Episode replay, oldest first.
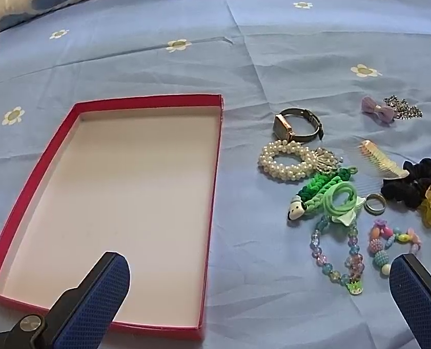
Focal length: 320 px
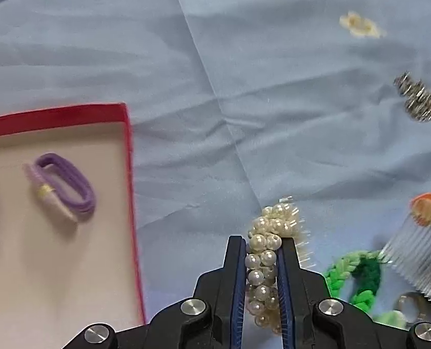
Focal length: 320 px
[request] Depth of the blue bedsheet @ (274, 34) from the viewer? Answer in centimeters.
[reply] Approx. 25.6cm.
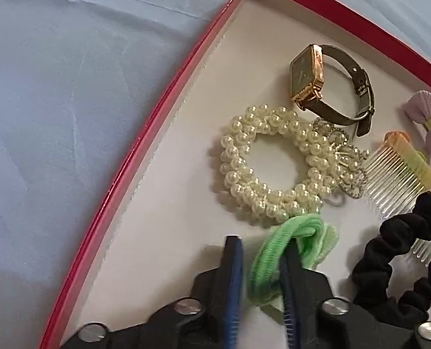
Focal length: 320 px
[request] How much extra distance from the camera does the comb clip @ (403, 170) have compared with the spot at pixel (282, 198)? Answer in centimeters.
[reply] Approx. 3.2cm.
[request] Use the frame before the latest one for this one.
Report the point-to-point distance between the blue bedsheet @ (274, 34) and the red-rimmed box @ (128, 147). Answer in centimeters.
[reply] Approx. 16.9cm.
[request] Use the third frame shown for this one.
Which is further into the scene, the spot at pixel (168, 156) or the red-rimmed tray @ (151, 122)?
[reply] The spot at pixel (168, 156).
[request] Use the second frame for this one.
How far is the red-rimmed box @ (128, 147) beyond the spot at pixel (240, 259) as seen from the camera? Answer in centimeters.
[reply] Approx. 6.8cm.
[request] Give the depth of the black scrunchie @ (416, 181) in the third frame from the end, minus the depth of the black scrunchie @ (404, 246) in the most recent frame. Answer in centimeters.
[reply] 14.1cm.
